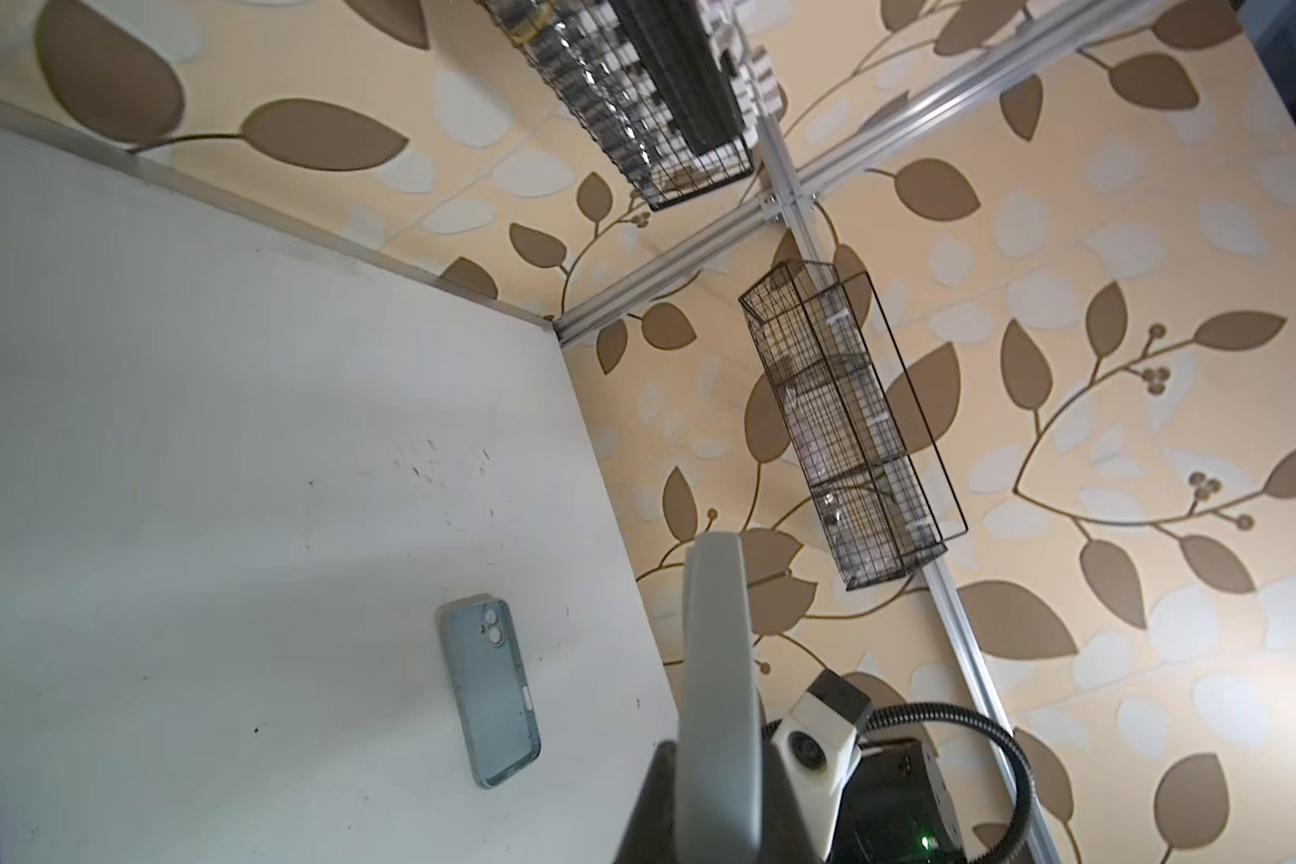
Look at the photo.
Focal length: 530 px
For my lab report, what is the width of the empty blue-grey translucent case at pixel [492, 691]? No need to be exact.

About 0.07 m, judging by the image.

